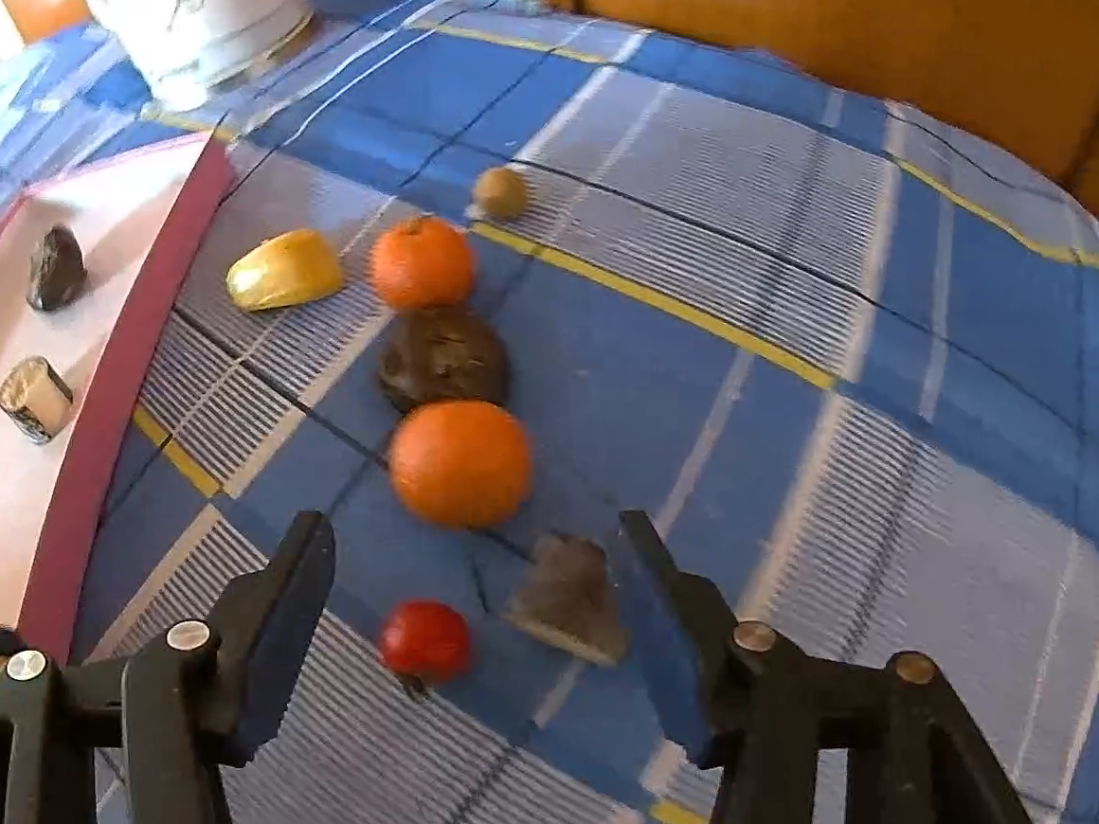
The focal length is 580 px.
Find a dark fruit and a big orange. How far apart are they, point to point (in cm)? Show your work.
Dark fruit: at (442, 350), depth ≈ 19.4 cm
Big orange: at (459, 457), depth ≈ 16.0 cm
Gap in the image plane ≈ 3.1 cm
Depth gap = 19.4 - 16.0 = 3.4 cm
Distance = √(gap in the image plane² + depth gap²) = √(3.1² + 3.4²) = 4.6 cm
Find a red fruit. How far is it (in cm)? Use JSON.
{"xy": [426, 641], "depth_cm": 14.3}
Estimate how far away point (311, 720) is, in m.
0.151
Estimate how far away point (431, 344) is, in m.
0.196
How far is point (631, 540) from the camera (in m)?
0.104
